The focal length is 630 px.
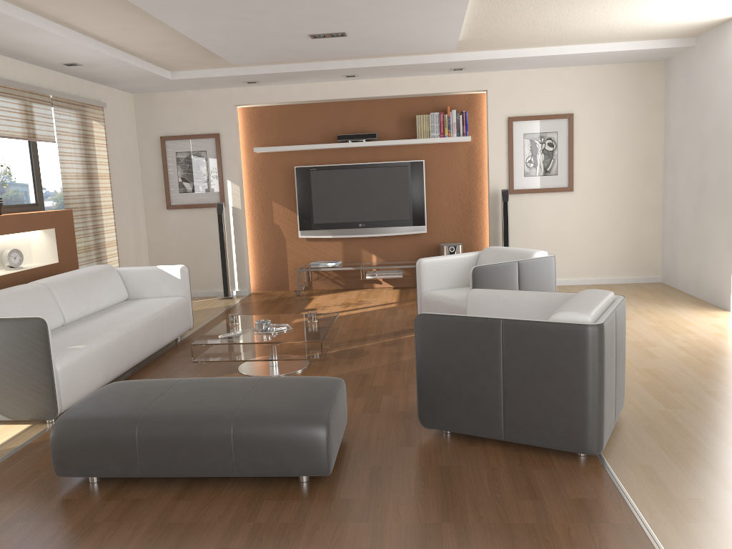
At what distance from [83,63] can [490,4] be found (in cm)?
363

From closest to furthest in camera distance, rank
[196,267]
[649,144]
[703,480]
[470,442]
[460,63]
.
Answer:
[703,480] < [470,442] < [460,63] < [649,144] < [196,267]

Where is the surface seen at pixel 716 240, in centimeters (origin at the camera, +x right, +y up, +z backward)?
(332, 32, -601)

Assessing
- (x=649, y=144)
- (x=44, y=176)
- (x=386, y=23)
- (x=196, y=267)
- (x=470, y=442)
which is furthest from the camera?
(x=196, y=267)

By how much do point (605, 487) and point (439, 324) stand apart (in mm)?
1038

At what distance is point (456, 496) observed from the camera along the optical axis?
8.77 feet

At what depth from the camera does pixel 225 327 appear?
4.74 meters

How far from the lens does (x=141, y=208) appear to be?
7.78m

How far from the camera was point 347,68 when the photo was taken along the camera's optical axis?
6.62 meters

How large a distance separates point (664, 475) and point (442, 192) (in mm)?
5347

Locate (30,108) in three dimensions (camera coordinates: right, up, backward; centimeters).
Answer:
(-296, 147, -560)

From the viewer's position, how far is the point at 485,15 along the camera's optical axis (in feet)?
16.5

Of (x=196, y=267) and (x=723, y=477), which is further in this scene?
(x=196, y=267)

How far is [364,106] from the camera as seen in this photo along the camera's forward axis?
7.69m

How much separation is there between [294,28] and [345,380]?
8.78ft

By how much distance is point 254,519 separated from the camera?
2569mm

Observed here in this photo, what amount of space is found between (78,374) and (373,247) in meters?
4.55

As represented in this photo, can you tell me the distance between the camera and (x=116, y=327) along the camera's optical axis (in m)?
4.55

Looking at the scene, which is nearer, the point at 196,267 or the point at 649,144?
the point at 649,144

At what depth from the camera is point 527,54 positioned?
645cm

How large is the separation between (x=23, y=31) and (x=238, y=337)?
269 cm

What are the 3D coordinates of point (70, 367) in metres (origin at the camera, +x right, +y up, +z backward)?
(-1.78, -0.56, -3.81)

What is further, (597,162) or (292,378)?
(597,162)
